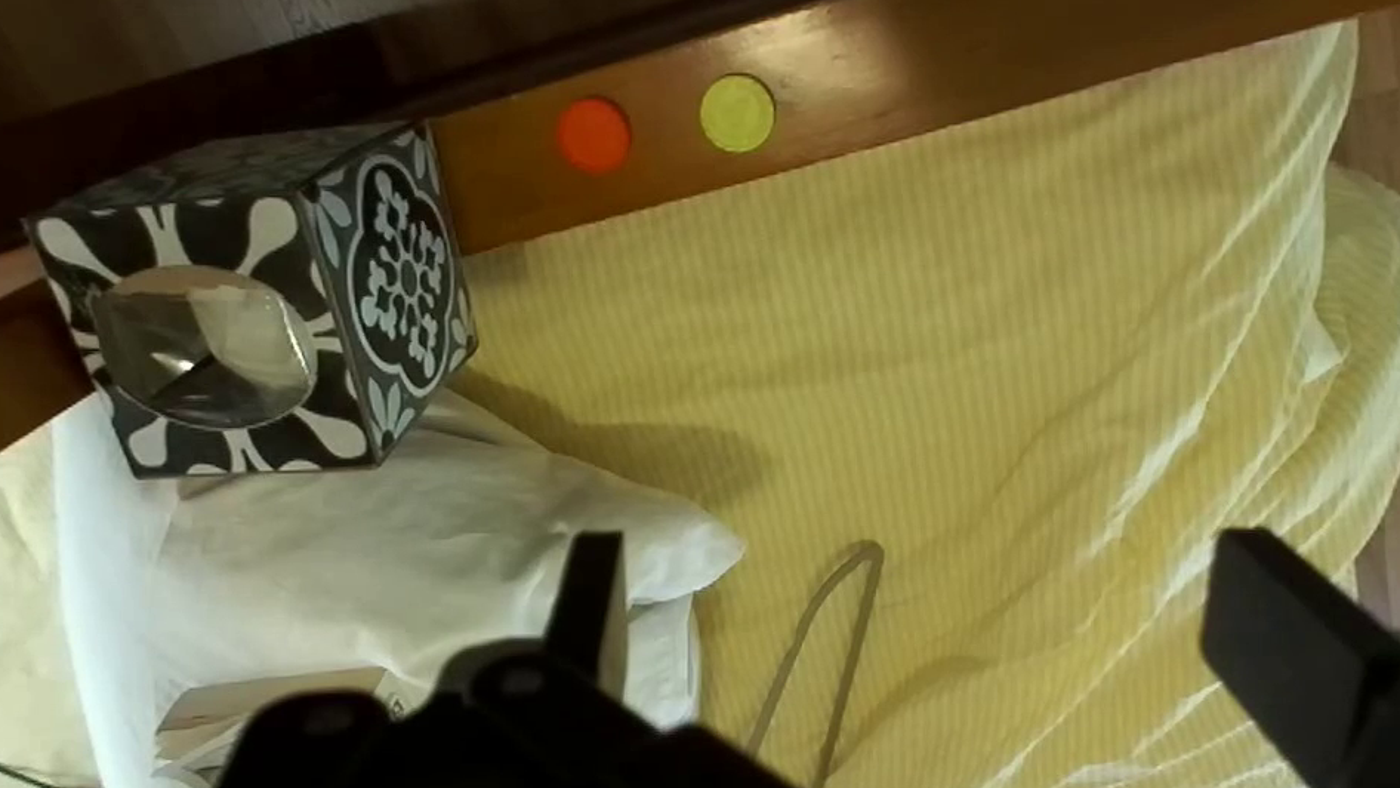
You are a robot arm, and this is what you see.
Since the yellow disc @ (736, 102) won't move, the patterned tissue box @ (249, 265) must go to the right in the image to meet it.
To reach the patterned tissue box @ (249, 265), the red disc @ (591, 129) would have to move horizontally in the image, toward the left.
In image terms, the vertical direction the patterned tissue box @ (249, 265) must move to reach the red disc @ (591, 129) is up.
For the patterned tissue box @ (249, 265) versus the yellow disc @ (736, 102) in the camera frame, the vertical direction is down.
